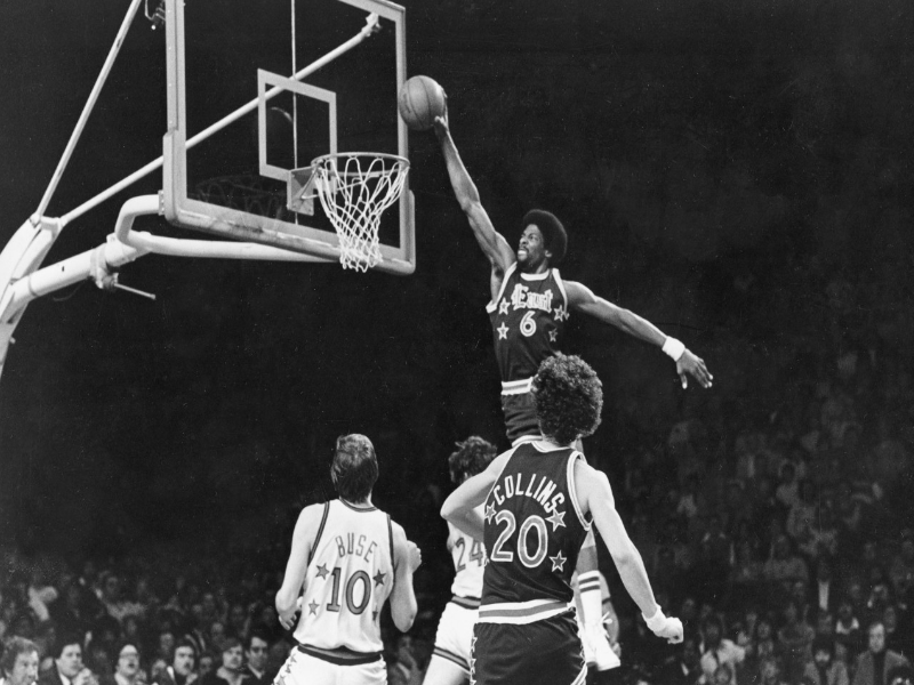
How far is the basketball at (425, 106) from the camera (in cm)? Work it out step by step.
Edge pixels: (422, 75), (422, 131)
Physical size: about 31.4 cm
Size in pixels = 131 - 75 = 56 px
Focal length: about 1270 px
Depth = focal length * physical size / size in pixels = 1270 * 31.4 / 56 = 712.1 cm
